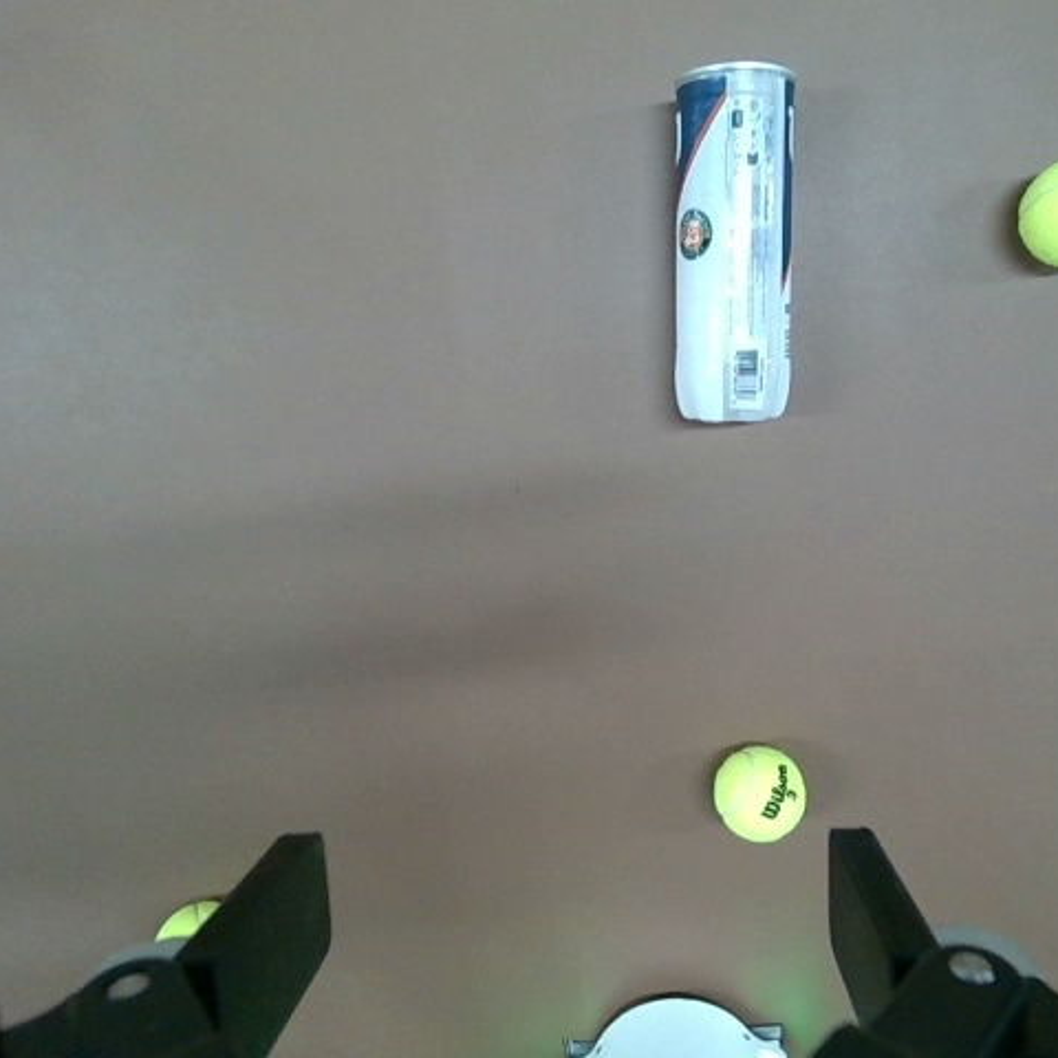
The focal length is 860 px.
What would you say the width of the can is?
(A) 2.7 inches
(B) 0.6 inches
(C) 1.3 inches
A
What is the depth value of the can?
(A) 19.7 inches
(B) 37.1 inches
A
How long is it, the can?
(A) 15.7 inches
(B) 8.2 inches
B
